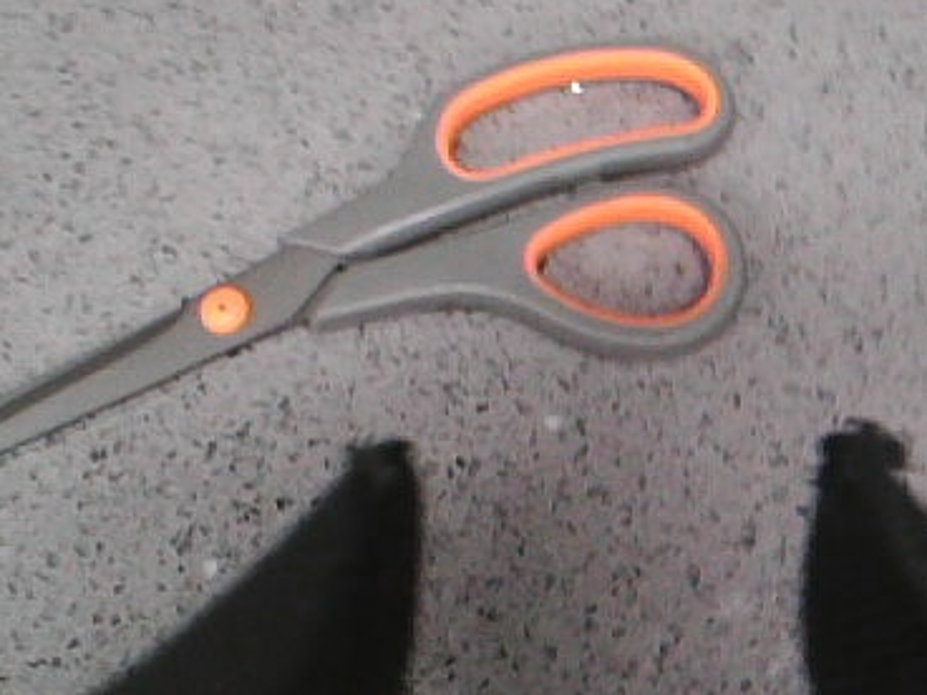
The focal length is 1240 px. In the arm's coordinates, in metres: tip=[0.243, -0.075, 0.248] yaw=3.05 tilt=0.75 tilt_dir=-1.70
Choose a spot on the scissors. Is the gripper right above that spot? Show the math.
Scissors: at (409, 245)
Spot straight below the gripper: (569, 620)
Error right in the picture ≈ -0.037 m
Error up in the picture ≈ 0.077 m
Picture right, in the arm's axes = (cos(yaw), sin(yaw)) = (cos(3.05), sin(3.05)) = (-0.996, 0.091)
Picture up, in the arm's axes = (-sin(yaw), cos(yaw)) = (-0.091, -0.996)
Move = error right × picture right + error up × picture up = -0.037 × (-0.996, 0.091) + 0.077 × (-0.091, -0.996) = (0.030, -0.080) m
New position = tip + move = (0.243, -0.075) + (0.030, -0.080) = (0.273, -0.155) m
Length of the move = √(0.030² + (-0.080)²) = 0.085 m
Lined up (within 0.02 m)? 0.085 ≥ 0.02, so no
